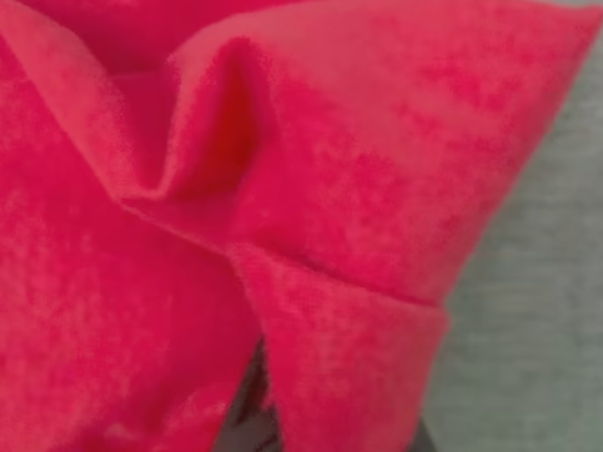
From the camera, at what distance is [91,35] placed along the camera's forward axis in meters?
0.13

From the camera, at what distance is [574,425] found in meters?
0.11

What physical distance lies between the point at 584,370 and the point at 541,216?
1.14 inches

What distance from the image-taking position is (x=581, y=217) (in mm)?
108

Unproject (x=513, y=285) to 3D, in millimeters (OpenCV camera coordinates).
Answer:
(39, 11, 111)

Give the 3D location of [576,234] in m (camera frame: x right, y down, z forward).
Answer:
(0.049, 0.001, 0.108)

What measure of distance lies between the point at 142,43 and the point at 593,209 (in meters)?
0.09

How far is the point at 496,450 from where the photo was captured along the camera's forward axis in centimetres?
11.0

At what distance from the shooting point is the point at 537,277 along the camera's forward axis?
0.11 m

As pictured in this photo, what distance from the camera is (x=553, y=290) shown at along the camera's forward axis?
109mm

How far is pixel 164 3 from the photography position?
0.401 ft

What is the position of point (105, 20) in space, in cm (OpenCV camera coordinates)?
(-3.9, -4.0, 12.6)

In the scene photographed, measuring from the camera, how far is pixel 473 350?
112mm

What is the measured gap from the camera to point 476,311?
11.2 cm
